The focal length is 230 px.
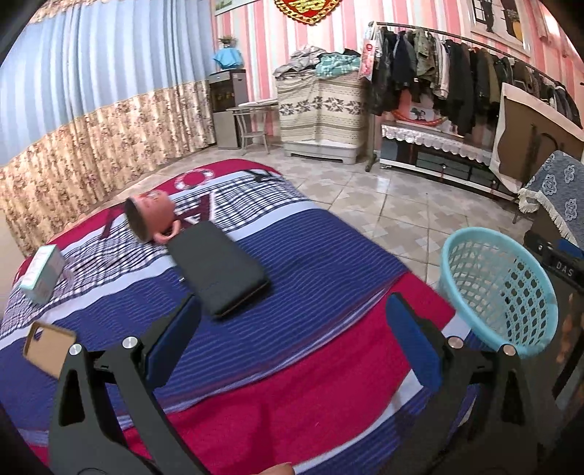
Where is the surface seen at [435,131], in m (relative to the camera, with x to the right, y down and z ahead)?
(1.285, -0.898, 1.560)

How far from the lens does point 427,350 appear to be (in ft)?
0.208

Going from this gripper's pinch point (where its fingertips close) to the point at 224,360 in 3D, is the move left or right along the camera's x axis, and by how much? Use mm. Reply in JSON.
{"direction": "left", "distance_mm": 58}

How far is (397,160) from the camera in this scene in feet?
5.703

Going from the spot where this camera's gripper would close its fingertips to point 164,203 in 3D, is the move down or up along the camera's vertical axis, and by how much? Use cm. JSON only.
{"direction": "up", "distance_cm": 7.9}

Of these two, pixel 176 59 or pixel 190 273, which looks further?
pixel 176 59

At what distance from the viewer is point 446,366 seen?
5.4cm

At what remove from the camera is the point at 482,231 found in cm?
28.8

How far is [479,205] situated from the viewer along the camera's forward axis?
129.8 centimetres

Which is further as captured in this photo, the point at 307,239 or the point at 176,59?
the point at 176,59

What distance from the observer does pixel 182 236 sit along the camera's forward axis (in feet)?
0.937

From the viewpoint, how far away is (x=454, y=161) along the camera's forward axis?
1460 millimetres

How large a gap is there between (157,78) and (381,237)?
8.760ft

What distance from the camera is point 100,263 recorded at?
263mm

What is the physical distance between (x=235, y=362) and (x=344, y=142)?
6.326ft

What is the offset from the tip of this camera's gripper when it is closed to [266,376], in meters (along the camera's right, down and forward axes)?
(-0.020, 0.082, 0.026)

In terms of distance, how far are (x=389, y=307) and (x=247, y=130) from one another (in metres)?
2.722

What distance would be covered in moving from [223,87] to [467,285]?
2.855 m

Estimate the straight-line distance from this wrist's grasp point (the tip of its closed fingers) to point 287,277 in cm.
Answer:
11.6

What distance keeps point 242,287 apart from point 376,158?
2.130 m

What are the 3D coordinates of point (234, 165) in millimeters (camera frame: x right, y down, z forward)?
(-128, -150, 481)

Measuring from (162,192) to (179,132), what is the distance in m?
2.529

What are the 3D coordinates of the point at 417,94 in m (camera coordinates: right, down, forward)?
(1.000, -1.105, 1.344)

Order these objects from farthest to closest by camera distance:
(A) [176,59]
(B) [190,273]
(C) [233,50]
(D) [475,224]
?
(C) [233,50], (A) [176,59], (D) [475,224], (B) [190,273]

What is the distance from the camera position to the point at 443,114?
1.507m

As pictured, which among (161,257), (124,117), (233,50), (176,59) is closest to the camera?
(161,257)

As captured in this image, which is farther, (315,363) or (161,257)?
(161,257)
